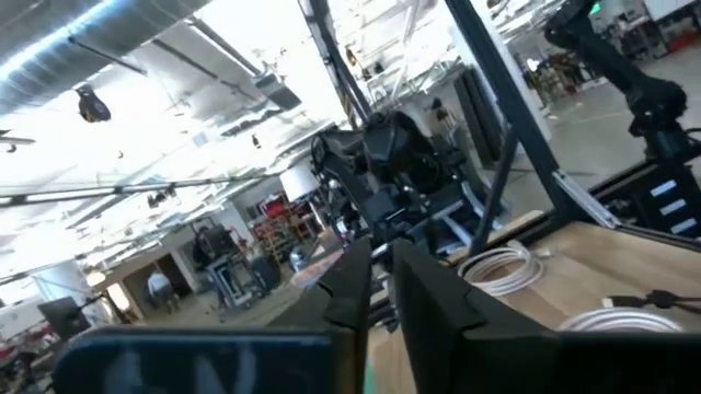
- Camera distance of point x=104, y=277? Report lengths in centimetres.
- 441 cm
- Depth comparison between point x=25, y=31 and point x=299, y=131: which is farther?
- point x=299, y=131
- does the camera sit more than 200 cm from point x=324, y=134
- no
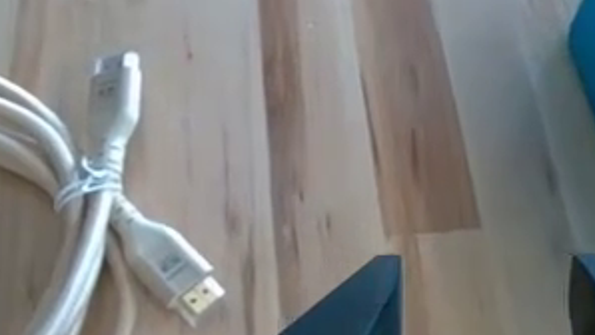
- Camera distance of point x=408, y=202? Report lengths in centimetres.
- 27 cm
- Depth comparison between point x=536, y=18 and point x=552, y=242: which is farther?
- point x=536, y=18
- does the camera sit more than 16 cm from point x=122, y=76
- yes
